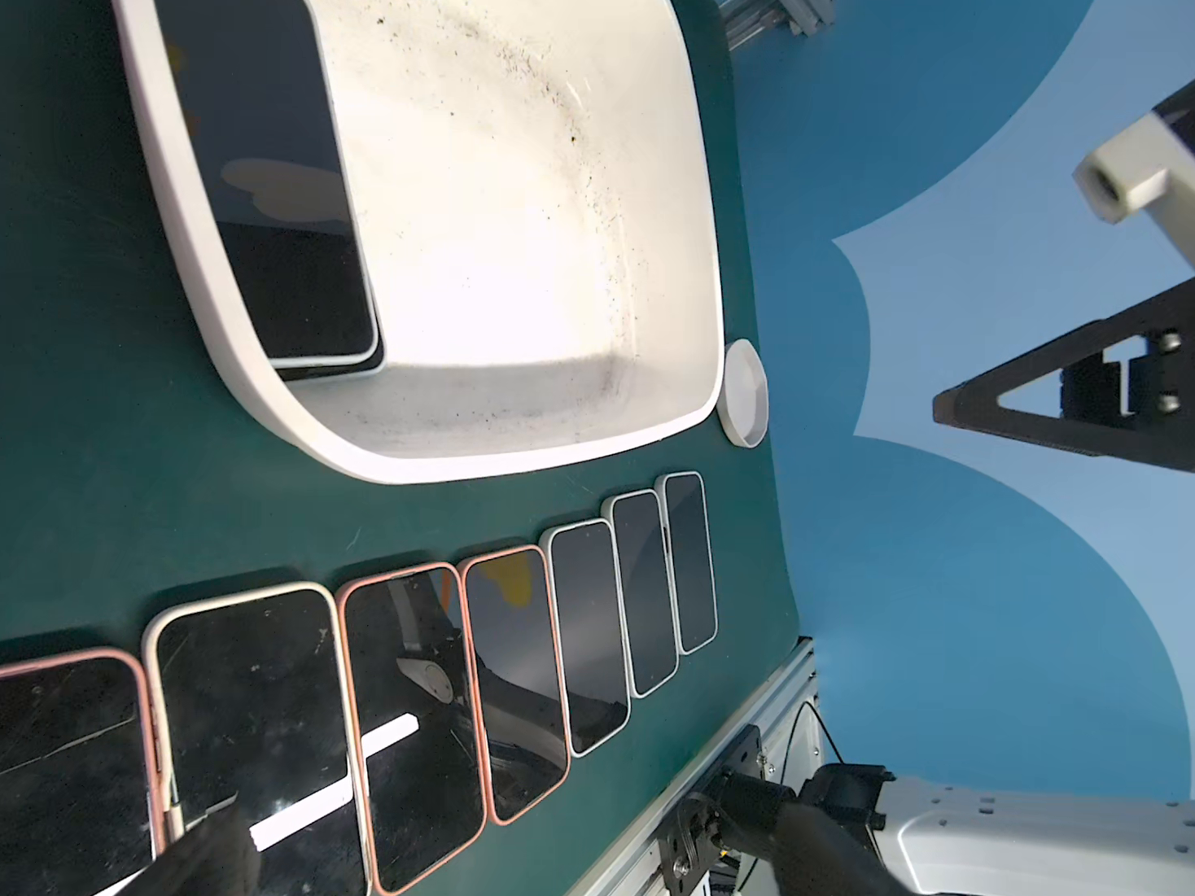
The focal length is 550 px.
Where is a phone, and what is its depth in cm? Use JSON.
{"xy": [409, 673], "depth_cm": 28.2}
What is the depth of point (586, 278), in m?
0.41
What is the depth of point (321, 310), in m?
0.24
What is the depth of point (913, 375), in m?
0.59
